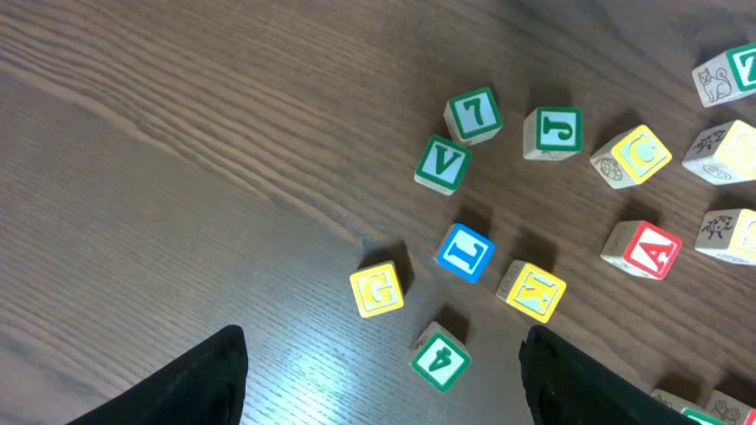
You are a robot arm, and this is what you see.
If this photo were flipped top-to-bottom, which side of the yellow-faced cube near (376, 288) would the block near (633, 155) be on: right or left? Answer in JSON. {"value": "right"}
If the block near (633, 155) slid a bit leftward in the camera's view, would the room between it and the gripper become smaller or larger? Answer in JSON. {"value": "smaller"}
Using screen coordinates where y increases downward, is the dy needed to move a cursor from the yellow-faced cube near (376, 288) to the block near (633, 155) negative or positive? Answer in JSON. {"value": "negative"}
